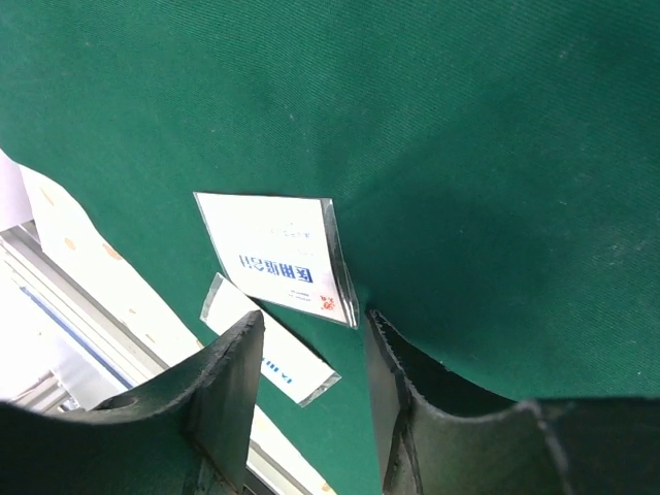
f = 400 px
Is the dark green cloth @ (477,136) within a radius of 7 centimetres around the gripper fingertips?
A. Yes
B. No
B. No
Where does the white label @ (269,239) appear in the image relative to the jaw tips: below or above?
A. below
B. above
B. above
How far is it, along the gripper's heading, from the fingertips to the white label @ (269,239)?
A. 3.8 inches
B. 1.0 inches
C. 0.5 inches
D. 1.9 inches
B. 1.0 inches
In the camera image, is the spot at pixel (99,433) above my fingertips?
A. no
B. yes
A. no
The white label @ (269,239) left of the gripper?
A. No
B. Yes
B. Yes
